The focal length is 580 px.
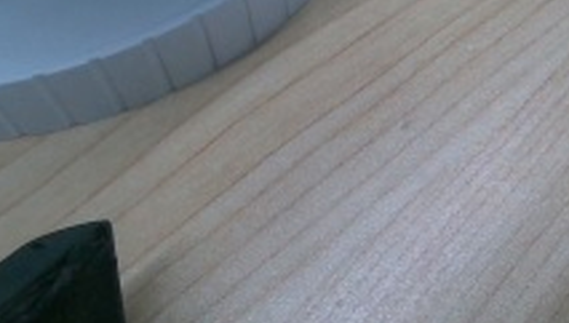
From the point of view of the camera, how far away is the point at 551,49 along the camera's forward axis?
120mm

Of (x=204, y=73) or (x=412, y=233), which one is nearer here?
(x=412, y=233)

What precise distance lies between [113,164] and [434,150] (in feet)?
0.201

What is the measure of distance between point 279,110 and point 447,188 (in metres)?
0.037

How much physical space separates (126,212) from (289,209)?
0.098ft

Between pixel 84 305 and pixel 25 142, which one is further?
pixel 25 142

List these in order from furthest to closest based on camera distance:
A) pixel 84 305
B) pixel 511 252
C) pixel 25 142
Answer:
1. pixel 25 142
2. pixel 511 252
3. pixel 84 305

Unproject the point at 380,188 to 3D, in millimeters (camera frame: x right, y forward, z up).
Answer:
(18, 107, -5)

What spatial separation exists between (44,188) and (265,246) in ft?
0.144

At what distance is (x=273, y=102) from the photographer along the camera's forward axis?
119 millimetres

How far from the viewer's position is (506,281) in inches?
3.74

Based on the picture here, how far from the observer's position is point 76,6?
0.120m

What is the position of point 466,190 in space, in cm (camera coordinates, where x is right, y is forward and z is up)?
(3.4, 10.4, -0.5)

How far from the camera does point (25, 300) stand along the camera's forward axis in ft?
0.215

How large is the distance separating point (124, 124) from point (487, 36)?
0.254ft

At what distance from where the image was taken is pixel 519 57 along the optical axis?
119 millimetres

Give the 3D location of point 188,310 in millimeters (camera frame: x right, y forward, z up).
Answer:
(-16, 98, -25)

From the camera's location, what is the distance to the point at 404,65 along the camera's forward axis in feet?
0.396

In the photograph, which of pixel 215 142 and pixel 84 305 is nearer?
pixel 84 305

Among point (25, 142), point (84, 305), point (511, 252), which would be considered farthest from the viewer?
point (25, 142)

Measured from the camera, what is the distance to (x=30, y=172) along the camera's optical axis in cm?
11.5

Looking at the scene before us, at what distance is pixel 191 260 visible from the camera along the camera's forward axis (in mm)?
103

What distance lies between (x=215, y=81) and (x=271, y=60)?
1.3 cm
